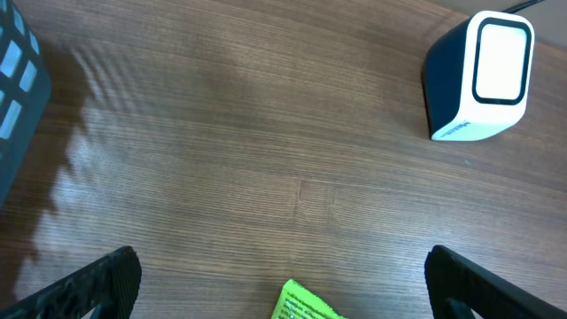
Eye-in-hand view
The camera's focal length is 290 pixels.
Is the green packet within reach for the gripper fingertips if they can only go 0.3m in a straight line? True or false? true
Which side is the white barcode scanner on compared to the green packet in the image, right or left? right
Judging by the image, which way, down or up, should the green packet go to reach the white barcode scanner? up
